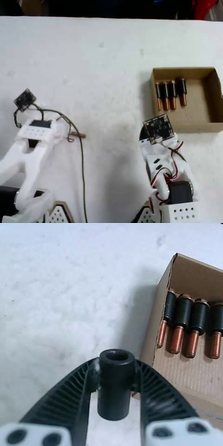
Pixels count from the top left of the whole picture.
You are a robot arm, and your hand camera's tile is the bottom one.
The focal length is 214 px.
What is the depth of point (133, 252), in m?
0.288
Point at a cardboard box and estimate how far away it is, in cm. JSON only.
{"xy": [216, 279], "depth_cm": 23.4}
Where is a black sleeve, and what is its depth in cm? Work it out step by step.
Pixel: (115, 384)
Edges: (114, 420), (119, 349)
Apparent span = sqrt((119 - 114)^2 + (420 - 349)^2) = 71 px
True span ≈ 4.4 cm
Distance from the camera = focal length * true span / apparent span = 214 * 4.4 / 71 = 13.3 cm
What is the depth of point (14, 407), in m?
0.175
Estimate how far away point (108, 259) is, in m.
0.273
